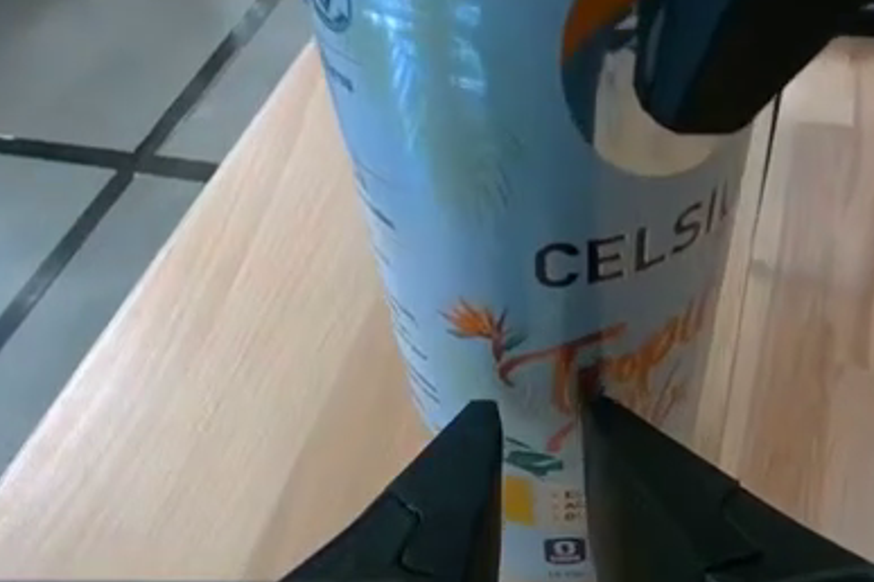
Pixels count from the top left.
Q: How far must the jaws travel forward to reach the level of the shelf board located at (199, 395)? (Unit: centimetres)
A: About 9.9 centimetres along the axis.
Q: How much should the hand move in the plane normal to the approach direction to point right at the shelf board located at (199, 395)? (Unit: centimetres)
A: It's 9.2 centimetres left and 4.3 centimetres down in the gripper's frame.
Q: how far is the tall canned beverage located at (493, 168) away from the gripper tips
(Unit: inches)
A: 1.8 inches, roughly.
